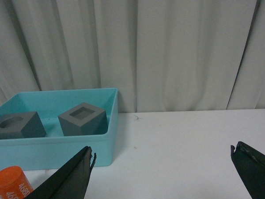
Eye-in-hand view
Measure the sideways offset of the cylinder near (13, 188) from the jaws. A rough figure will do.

23 cm to the left.

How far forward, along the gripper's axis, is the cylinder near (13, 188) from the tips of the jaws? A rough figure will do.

11 cm.

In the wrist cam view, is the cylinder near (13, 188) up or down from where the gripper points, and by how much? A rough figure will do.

20 cm down.

